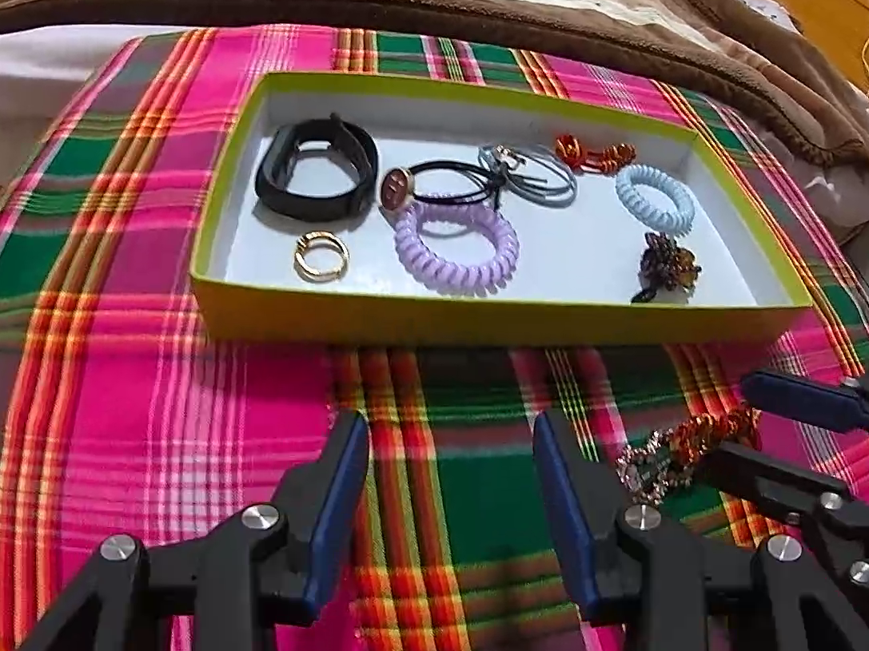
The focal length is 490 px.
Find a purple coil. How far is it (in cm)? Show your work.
Pixel: (440, 275)
Opposite edges: (396, 246), (519, 249)
Span in the image = √((519 - 396)² + (249 - 246)²) = 123 px
Actual span ≈ 5.4 cm
Depth = focal length × actual span / span in the image = 490 × 5.4 / 123 = 21.5 cm
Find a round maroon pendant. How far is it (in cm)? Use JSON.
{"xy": [396, 188], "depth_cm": 21.2}
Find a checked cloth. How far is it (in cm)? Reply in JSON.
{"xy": [71, 408], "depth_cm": 13.3}
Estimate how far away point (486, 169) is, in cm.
24.6
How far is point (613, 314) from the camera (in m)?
0.18
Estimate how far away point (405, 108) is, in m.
0.26
